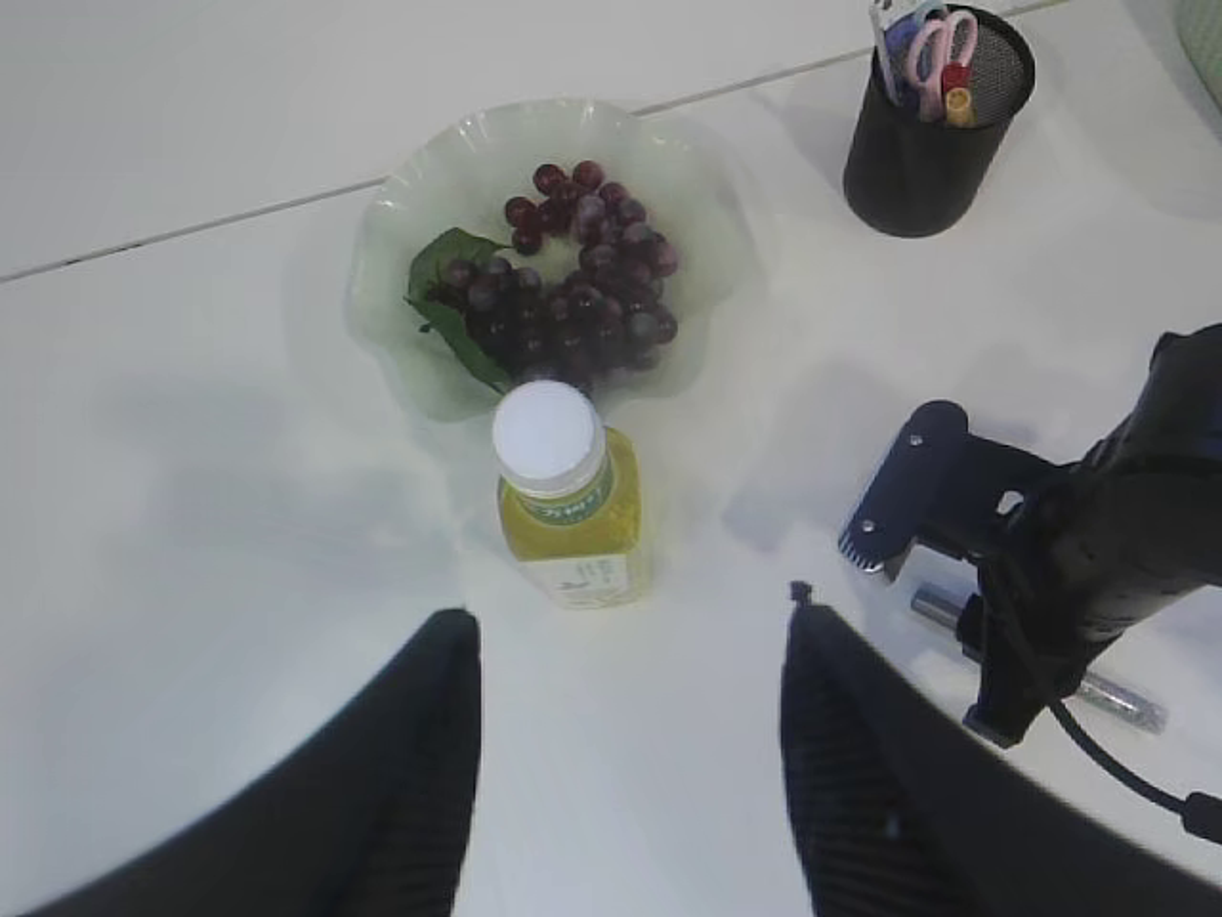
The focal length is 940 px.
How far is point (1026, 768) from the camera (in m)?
0.465
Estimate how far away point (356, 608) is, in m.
0.524
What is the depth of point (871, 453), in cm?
52.9
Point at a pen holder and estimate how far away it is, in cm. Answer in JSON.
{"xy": [913, 172], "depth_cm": 52.3}
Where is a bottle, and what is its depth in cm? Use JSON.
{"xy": [569, 478], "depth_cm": 33.2}
